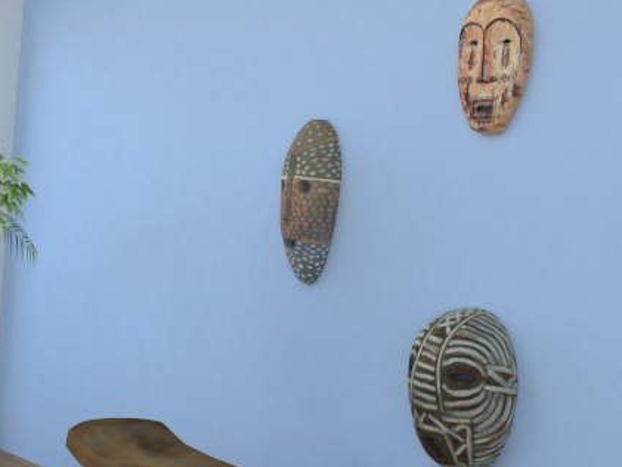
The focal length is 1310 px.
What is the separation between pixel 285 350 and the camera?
4.38 meters

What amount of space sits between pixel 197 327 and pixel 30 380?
1325mm

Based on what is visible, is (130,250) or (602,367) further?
(130,250)

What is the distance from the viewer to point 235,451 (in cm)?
458

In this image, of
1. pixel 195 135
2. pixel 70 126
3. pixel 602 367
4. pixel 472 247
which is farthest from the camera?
pixel 70 126

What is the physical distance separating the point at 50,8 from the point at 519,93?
290 cm

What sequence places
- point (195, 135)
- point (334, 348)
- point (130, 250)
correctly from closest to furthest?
point (334, 348) → point (195, 135) → point (130, 250)

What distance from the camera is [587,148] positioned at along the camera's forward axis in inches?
134

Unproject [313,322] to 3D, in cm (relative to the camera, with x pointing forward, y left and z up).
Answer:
(428, -1, -29)

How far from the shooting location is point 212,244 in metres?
4.76

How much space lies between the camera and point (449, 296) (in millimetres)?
3781

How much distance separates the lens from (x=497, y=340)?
3557mm

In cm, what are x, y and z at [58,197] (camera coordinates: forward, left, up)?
(570, 108, 16)

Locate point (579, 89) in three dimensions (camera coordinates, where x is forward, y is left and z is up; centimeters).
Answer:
(343, -71, 38)

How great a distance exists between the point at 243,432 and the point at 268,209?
30.5 inches

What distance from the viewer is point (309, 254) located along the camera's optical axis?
4.22m

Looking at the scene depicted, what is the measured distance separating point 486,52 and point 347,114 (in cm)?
68

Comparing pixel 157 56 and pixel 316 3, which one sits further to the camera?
pixel 157 56

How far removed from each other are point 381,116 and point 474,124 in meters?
0.45

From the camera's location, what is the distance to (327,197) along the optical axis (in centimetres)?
419

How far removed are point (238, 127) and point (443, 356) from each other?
1.46m

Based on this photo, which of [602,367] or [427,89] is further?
[427,89]

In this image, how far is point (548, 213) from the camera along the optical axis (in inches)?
138
